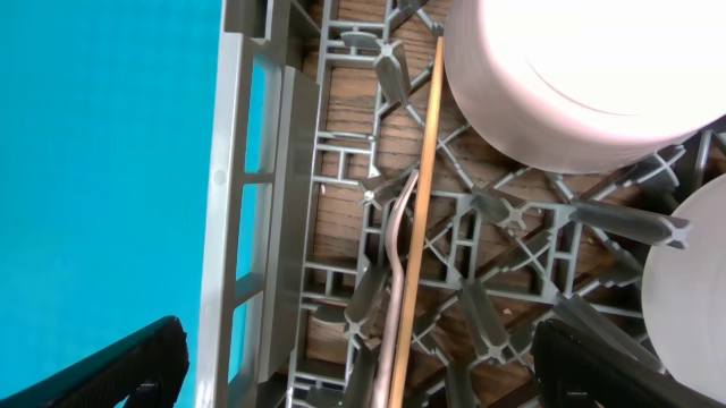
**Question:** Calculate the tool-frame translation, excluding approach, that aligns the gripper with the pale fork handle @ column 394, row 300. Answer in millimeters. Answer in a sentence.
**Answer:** It's 17 mm to the right and 52 mm down.

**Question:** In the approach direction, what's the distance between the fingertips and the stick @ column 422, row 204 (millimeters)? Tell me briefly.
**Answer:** About 93 mm along the axis.

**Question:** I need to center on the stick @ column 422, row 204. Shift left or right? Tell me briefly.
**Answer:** Right.

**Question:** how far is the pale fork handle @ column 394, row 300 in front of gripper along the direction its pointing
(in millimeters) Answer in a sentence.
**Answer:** That'd be 77 mm.

